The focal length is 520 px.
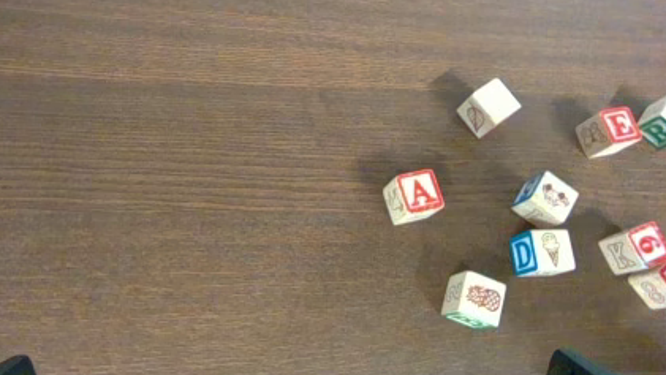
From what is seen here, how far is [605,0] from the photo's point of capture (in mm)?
531

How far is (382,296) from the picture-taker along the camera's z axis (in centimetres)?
37.6

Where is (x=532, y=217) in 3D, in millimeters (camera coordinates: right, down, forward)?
(155, 24, 414)

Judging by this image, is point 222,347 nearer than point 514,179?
Yes

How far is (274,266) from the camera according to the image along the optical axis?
365 mm

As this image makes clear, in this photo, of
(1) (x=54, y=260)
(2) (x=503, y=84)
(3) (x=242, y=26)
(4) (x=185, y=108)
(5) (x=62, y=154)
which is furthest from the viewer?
(2) (x=503, y=84)

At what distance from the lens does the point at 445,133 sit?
435 mm

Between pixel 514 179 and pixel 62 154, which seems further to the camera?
pixel 514 179

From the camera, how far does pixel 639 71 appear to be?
0.510m

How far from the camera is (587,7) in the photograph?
522 millimetres

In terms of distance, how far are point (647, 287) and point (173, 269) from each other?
36.3cm

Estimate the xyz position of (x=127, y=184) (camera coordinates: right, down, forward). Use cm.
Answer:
(-14.8, -0.2, 36.0)

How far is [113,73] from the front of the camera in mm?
385

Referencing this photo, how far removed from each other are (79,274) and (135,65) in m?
0.166

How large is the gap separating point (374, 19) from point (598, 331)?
31.3 centimetres

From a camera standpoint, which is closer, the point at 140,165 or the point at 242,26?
the point at 140,165

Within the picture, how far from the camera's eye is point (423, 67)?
454 millimetres

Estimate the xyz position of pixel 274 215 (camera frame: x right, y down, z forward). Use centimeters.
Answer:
(-4.4, 2.1, 37.7)

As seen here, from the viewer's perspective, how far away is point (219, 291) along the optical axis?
35.0cm

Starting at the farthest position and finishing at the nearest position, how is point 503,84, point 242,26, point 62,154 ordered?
point 503,84, point 242,26, point 62,154

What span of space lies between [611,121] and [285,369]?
32.9 centimetres

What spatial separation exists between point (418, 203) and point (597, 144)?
184 millimetres

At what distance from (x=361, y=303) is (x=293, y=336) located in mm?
55
